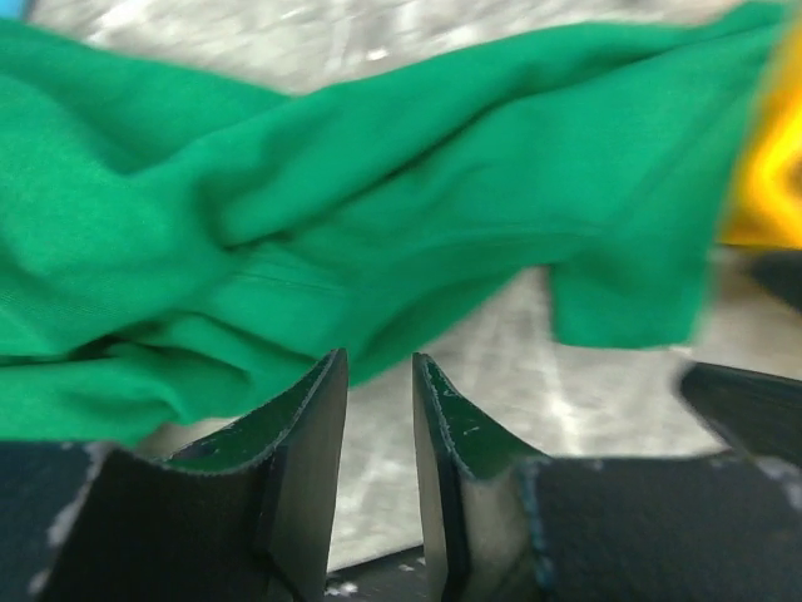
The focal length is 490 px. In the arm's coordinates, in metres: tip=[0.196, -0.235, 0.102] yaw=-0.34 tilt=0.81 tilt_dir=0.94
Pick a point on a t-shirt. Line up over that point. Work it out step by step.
T-shirt: pixel (209, 231)
Going straight down, the gripper lands at: (353, 338)
Offset right in the picture: about -0.049 m
Offset up in the picture: about 0.039 m
Picture right, in the arm's axes = (cos(yaw), sin(yaw)) = (cos(-0.34), sin(-0.34)) = (0.943, -0.333)
Picture up, in the arm's axes = (-sin(yaw), cos(yaw)) = (0.333, 0.943)
Move = offset right * picture right + offset up * picture up = -0.049 * (0.943, -0.333) + 0.039 * (0.333, 0.943) = (-0.033, 0.053) m
New position = tip + move = (0.196, -0.235) + (-0.033, 0.053) = (0.163, -0.182) m
Distance to move = sqrt((-0.033)^2 + 0.053^2) = 0.062 m
Lined up already (within 0.02 m)? 0.062 >= 0.02, so no
